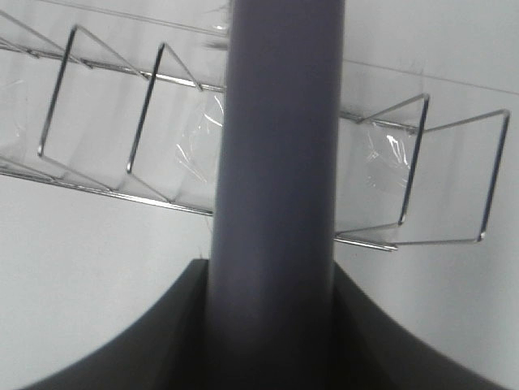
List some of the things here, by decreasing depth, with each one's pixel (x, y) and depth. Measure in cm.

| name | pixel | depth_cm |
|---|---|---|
| clear plastic bag | [217, 19] | 27.0 |
| clear plastic bag | [388, 159] | 26.8 |
| clear plastic bag | [197, 150] | 26.7 |
| clear plastic bag | [13, 95] | 26.4 |
| metal wire rack | [10, 167] | 26.0 |

